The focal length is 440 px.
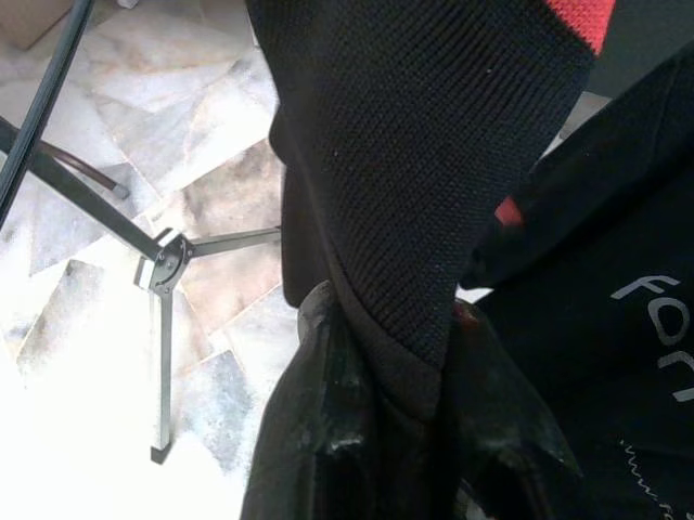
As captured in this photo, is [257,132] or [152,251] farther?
[257,132]

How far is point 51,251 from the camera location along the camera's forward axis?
900 millimetres

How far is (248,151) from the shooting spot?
3.346 feet

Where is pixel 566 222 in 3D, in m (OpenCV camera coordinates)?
(0.134, -0.024, 0.274)

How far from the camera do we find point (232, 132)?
3.412 ft

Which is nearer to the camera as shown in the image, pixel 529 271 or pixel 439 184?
pixel 439 184

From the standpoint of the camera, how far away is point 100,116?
105.0cm

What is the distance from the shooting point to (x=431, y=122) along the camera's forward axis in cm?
6.0

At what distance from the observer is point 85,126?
3.402 ft

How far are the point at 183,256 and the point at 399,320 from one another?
58.0cm

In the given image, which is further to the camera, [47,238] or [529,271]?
[47,238]

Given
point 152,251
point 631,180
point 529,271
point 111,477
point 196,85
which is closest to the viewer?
point 631,180

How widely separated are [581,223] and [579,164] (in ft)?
0.12

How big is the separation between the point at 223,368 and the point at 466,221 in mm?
816

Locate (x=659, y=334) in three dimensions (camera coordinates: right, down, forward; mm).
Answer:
(163, 39, 233)

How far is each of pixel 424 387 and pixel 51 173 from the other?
0.42 m

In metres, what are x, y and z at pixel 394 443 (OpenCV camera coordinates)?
(0.006, 0.027, 0.065)

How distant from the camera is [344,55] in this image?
0.208 feet

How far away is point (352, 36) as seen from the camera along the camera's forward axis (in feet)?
0.20

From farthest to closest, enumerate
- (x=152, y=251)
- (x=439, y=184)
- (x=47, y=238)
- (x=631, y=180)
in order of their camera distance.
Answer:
1. (x=47, y=238)
2. (x=152, y=251)
3. (x=631, y=180)
4. (x=439, y=184)

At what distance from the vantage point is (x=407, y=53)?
0.197ft

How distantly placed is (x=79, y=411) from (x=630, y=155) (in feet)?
2.92

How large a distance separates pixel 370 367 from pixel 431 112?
0.04m
